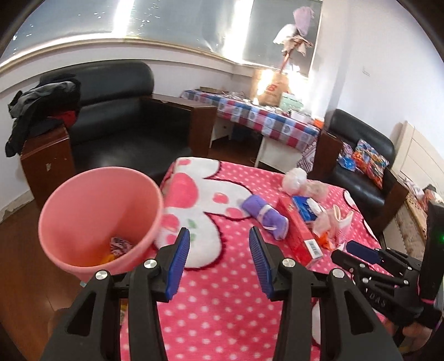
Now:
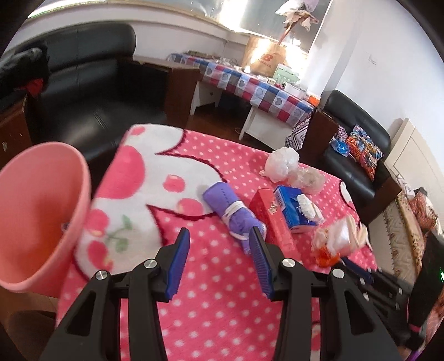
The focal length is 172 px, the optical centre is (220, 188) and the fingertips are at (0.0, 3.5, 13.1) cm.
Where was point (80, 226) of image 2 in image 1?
[161, 223]
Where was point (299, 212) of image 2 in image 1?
[310, 211]
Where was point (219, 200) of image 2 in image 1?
[254, 206]
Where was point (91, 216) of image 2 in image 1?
[166, 218]
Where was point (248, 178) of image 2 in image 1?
[270, 193]
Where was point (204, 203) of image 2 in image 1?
[243, 210]
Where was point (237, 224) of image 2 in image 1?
[269, 220]
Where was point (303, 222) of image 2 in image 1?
[313, 218]
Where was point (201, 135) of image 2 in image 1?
[232, 164]
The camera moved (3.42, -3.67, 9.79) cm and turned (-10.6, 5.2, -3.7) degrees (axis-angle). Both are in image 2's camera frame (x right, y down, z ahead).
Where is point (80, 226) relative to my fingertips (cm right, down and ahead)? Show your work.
Match in image 1: (161, 223)
Lens distortion: too large to triangulate
Depth by eye ≈ 12.5 cm
Right of the camera ≈ -14.0 cm
Down from the camera ≈ 3.8 cm
Offset = (right, down, depth) - fingertips = (-14.0, 3.8, 12.5) - (0.0, 3.5, 13.1) = (-14.0, 0.3, -0.6) cm
Between the fingers? no
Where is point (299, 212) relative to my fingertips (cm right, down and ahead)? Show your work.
Match in image 1: (310, 211)
Lens distortion: too large to triangulate
Depth by eye ≈ 23.1 cm
Right of the camera ≈ 11.6 cm
Down from the camera ≈ 3.5 cm
Offset = (right, down, depth) - fingertips = (11.6, 3.5, 23.1) - (0.0, 3.5, 13.1) = (11.6, 0.0, 10.0) cm
Between the fingers? no
